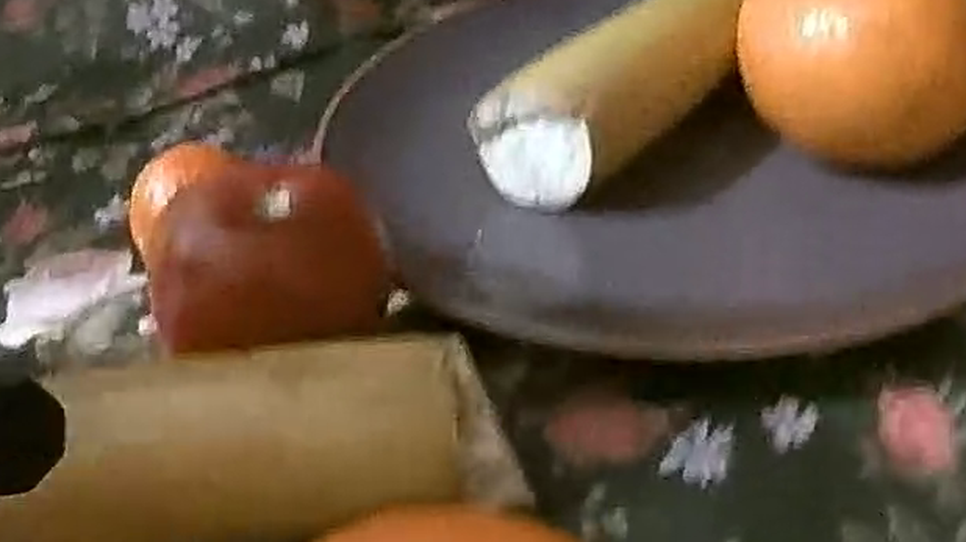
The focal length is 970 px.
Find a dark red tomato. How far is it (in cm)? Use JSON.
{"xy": [264, 275], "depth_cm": 17.1}
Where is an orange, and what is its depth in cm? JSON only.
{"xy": [866, 49], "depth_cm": 20.2}
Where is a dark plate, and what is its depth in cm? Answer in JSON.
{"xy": [710, 275], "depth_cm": 21.3}
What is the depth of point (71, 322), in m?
0.23
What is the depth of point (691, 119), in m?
0.26
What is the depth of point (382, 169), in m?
0.25
